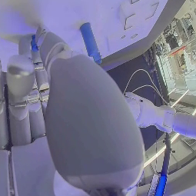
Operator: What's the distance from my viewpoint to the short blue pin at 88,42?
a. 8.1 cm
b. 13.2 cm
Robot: b.
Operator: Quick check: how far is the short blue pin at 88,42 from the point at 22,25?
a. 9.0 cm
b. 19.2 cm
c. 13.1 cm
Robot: a.
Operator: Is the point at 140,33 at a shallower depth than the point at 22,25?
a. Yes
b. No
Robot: b.
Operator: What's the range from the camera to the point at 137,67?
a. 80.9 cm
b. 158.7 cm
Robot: a.
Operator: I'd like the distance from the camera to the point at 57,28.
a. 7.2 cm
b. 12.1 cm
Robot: b.
